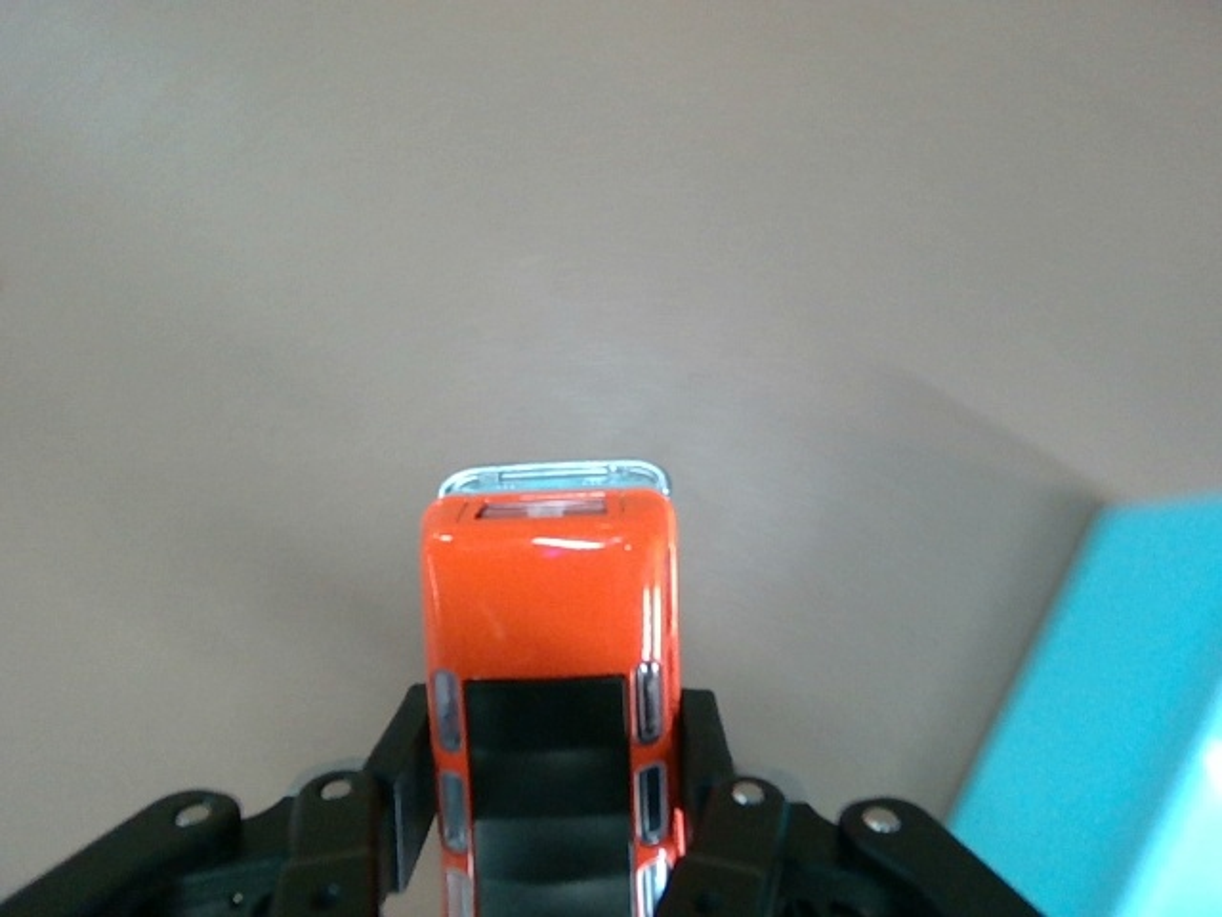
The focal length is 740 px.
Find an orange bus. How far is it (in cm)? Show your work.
Location: (545, 558)
Endpoints: (431, 694), (679, 687)
Span in pixels = √((679 - 431)² + (694 - 687)²) = 248 px
Physical span ≈ 4.5 cm
Depth = focal length · physical span / span in pixels = 740 · 4.5 / 248 = 13.4 cm
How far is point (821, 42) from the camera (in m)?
0.316
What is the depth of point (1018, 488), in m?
0.304
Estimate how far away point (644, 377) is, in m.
0.303
